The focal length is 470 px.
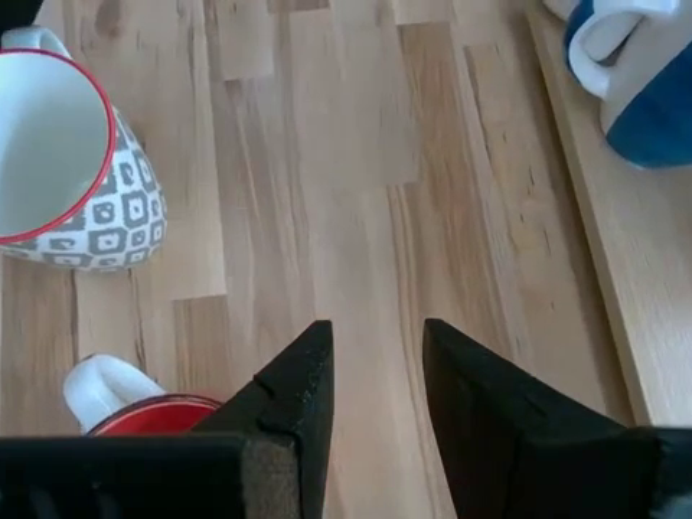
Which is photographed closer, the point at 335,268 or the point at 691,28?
the point at 691,28

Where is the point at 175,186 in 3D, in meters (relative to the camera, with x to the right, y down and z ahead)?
(-0.107, -0.046, 0.291)

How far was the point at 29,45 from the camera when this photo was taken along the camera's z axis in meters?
0.204

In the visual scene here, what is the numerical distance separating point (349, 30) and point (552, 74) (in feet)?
0.453

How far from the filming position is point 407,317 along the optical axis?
0.280m

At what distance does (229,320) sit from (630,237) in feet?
0.746

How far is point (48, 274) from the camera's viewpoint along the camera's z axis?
273mm

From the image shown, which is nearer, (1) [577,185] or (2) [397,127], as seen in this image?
(1) [577,185]

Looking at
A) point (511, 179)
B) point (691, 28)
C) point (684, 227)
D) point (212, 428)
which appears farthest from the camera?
point (511, 179)

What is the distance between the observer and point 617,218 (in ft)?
0.835

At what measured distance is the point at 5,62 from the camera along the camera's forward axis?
0.631ft

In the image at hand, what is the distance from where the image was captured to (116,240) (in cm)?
22.1

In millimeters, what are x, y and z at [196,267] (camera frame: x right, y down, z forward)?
(-90, 5, 280)

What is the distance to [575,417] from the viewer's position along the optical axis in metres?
0.064

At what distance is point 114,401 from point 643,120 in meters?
0.267

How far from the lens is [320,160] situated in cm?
30.1

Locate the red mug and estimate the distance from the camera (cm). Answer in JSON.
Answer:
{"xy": [149, 411], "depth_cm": 16.5}

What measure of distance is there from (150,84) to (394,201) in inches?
7.05
